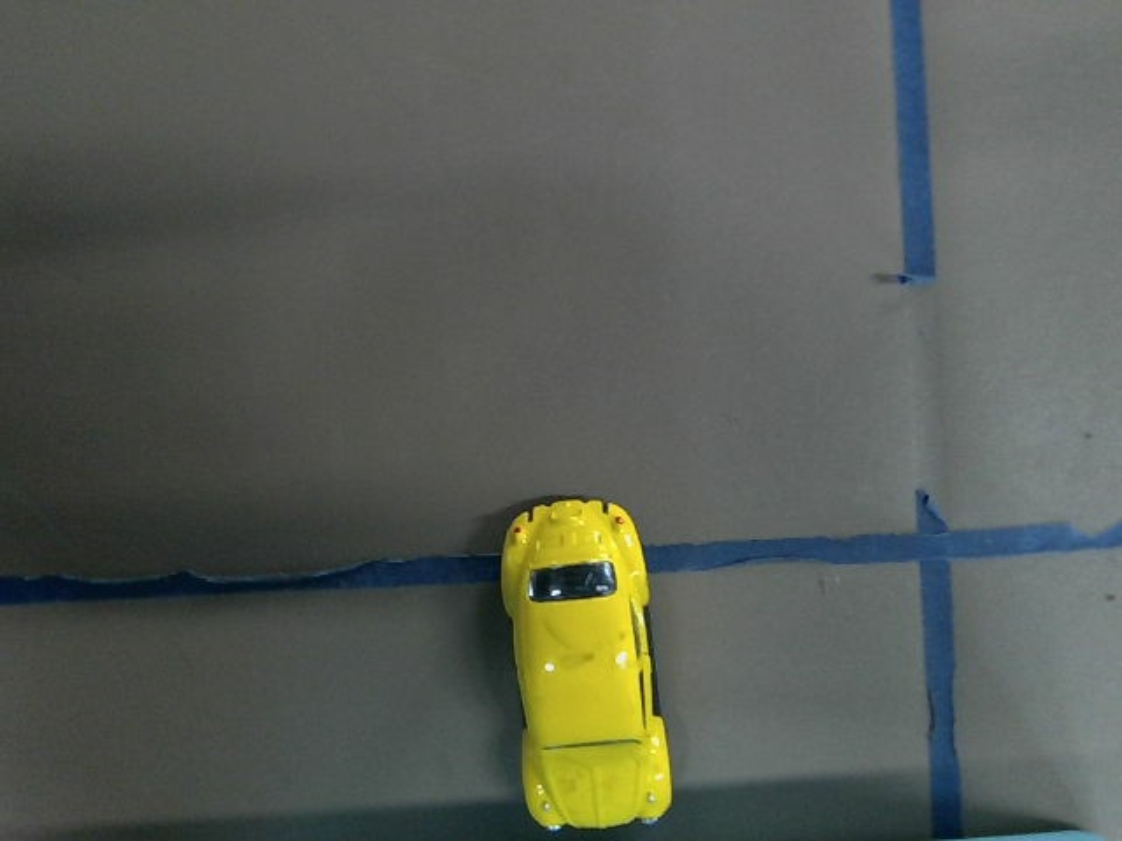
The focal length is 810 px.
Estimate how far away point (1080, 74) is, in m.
0.26
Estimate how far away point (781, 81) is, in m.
0.26
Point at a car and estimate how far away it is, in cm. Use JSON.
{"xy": [574, 568], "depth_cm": 24.0}
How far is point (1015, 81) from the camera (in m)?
0.26
